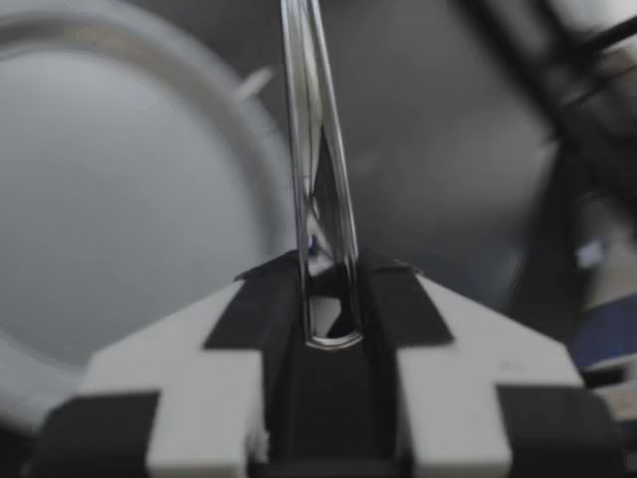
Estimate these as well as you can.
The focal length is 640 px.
(1) How much distance separates the camera from the plate @ (101,200)? Answer in a sentence.
Solution: Relative to the camera, the plate @ (101,200) sits at a depth of 34.3 centimeters.
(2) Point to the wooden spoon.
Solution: I can't answer that: there isn't a wooden spoon in the photo.
(3) Compare the depth of the point at (189,90) and the point at (28,53); which is closer to the camera? Answer in a sentence.
Solution: Checking the point at (189,90) against the point at (28,53), the one with less depth is the point at (28,53).
